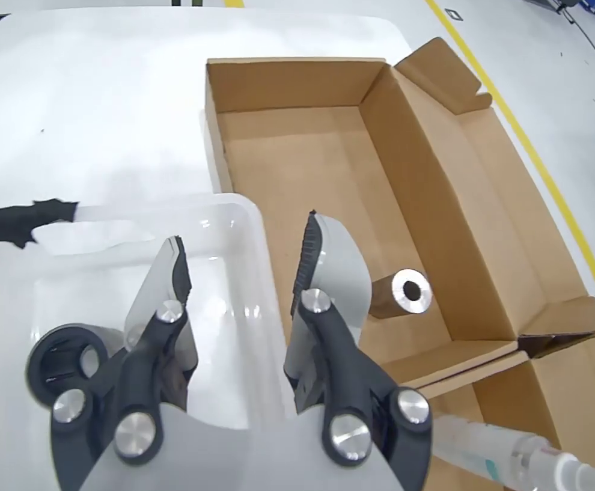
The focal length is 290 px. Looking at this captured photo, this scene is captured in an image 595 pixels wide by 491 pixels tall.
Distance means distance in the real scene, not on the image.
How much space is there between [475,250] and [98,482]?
31.4cm

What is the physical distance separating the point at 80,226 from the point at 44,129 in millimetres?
192

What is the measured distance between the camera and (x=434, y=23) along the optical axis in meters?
1.83

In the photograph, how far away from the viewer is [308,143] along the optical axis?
34.7 centimetres

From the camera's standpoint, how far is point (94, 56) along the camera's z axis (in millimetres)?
303

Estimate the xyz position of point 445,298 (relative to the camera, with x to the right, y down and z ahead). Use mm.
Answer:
(152, 56, 320)

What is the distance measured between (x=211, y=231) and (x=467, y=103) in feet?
1.50

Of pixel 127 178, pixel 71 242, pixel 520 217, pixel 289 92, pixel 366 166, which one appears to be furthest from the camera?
pixel 520 217

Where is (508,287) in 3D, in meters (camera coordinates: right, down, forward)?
(0.196, 0.040, 0.290)

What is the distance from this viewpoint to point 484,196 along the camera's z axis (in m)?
0.36

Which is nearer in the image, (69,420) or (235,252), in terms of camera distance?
(69,420)

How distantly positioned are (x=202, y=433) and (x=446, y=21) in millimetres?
2572

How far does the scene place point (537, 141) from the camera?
1.73 metres

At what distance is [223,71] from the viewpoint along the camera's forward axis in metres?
0.28

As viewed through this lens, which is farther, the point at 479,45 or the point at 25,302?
the point at 479,45

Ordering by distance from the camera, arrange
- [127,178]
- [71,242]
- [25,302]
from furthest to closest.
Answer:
[127,178]
[25,302]
[71,242]

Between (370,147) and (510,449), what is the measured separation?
12.48 inches

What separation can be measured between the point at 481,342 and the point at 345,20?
1.626 feet

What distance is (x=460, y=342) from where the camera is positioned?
30.5 cm

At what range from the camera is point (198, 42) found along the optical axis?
1.168 ft

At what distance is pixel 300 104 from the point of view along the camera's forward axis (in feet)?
1.16

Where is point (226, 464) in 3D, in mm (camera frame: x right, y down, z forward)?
(-13, 42, 53)

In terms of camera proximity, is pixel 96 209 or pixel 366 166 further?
pixel 366 166
